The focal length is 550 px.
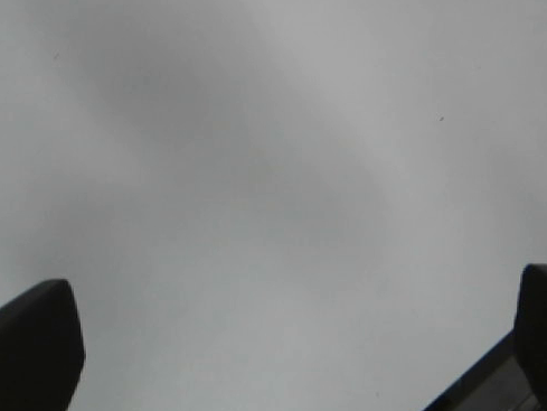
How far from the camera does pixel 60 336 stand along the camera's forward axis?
115 mm

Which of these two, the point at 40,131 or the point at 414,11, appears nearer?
the point at 40,131

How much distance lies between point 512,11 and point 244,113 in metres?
0.157

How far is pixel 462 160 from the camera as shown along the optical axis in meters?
0.280

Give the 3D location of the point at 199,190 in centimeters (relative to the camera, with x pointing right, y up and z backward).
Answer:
(-3.3, 0.7, -24.9)

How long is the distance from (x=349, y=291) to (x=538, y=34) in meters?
0.173

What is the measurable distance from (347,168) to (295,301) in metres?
0.068

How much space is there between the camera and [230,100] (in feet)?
0.827

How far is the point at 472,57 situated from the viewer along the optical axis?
0.923ft

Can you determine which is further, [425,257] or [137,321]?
[425,257]

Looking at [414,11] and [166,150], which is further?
[414,11]

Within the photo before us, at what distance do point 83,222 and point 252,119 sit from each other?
8.6 cm

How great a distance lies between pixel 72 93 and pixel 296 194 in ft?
0.351

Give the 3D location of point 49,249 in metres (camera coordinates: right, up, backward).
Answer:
(-0.092, -0.018, -0.235)

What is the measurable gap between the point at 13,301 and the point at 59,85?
0.150 meters

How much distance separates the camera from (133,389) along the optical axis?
0.244 metres

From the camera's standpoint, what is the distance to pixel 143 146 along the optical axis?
0.243 m

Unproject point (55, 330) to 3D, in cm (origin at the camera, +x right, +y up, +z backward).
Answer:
(-4.3, -2.4, -11.2)

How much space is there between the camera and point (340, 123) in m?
0.265

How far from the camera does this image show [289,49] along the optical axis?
25.8cm

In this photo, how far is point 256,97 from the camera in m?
0.255
